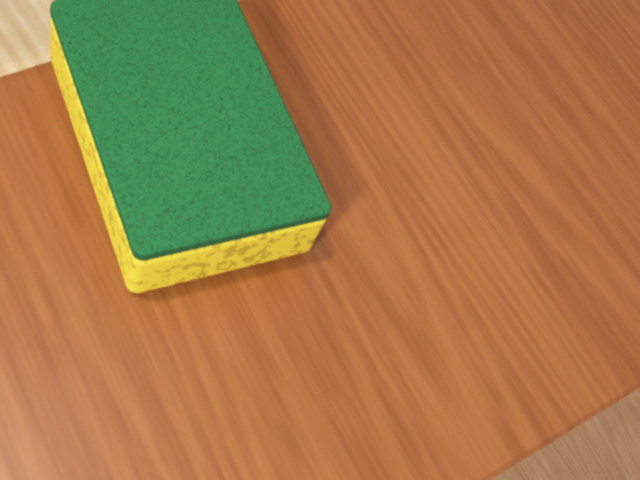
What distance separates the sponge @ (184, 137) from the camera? 29 centimeters
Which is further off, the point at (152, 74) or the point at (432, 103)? the point at (432, 103)
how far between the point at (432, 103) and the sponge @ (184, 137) 13 centimeters
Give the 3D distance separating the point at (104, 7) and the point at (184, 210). 9 centimeters
